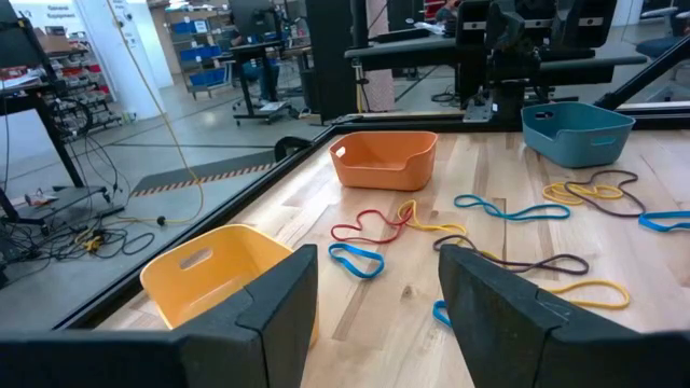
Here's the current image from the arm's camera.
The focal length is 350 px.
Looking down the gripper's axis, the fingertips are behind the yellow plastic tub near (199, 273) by 20.0 cm.
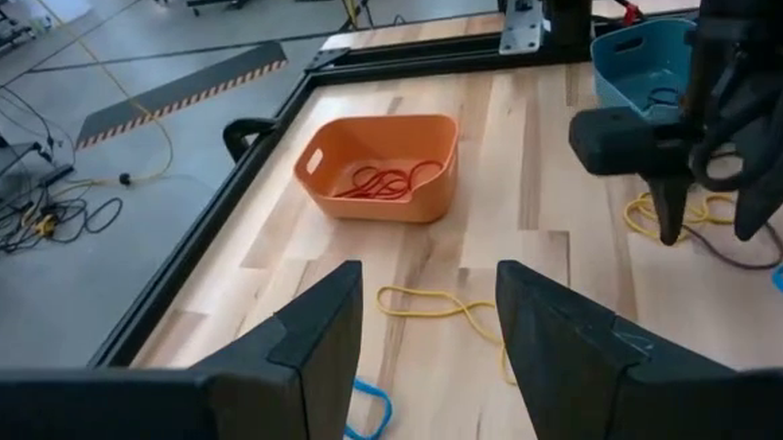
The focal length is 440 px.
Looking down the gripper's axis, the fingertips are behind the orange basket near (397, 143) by 36.3 cm.
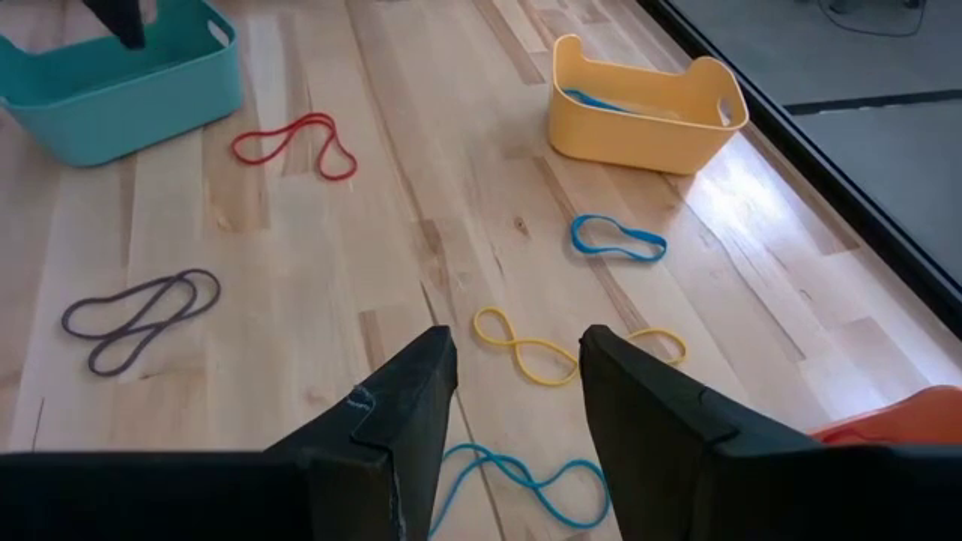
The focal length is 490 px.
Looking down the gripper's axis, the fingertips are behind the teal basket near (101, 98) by 23.5 cm.
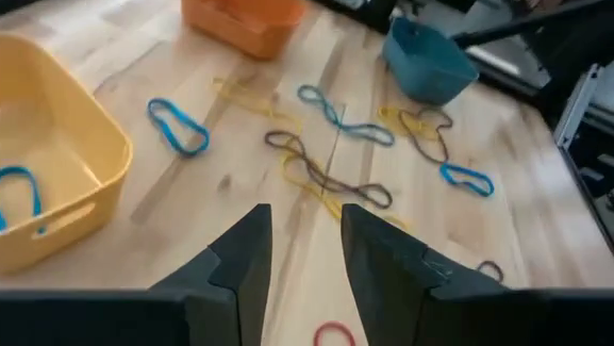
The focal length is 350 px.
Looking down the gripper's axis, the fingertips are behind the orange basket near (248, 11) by 43.6 cm.
